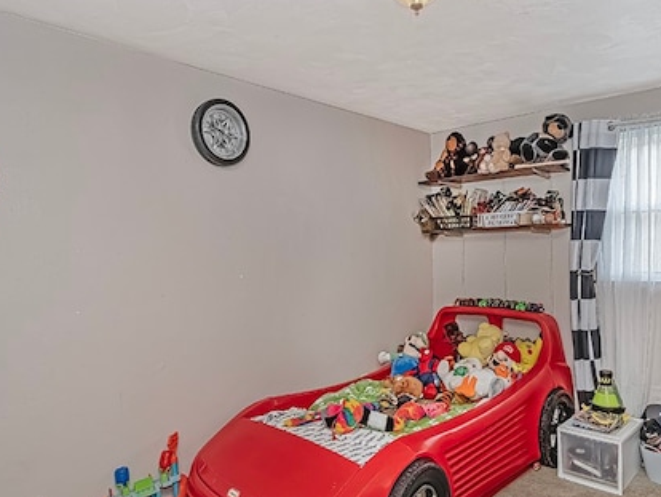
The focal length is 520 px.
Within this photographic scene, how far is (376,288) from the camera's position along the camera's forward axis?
379 centimetres

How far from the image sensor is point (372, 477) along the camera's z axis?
6.73 ft

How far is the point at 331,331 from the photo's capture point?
3.47 m

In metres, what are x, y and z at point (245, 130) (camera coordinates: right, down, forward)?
(-0.46, -0.65, 3.06)

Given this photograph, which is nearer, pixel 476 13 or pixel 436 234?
pixel 476 13

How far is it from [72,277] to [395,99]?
2086 mm

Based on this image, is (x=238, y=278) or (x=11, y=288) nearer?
(x=11, y=288)

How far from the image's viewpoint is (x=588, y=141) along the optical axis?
3228 mm

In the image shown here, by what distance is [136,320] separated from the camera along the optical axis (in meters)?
2.61

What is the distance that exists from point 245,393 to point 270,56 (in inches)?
70.6

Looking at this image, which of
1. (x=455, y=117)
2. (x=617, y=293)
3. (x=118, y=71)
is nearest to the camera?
(x=118, y=71)

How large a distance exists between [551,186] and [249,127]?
2053 mm

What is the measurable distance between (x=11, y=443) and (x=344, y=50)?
224 centimetres

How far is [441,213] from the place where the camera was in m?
3.94

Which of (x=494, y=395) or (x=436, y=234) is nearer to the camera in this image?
(x=494, y=395)

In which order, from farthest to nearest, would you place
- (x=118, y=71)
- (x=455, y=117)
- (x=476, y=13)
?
(x=455, y=117), (x=118, y=71), (x=476, y=13)

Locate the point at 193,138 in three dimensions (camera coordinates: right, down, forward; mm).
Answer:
(-686, -556, 2855)

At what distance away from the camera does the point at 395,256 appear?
3947mm

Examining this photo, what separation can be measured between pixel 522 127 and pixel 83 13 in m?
2.74

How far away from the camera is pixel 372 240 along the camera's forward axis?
3.78 meters

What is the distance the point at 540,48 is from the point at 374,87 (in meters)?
0.97

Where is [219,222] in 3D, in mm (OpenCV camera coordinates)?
(-585, -129, 2942)

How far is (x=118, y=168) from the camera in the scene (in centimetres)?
260
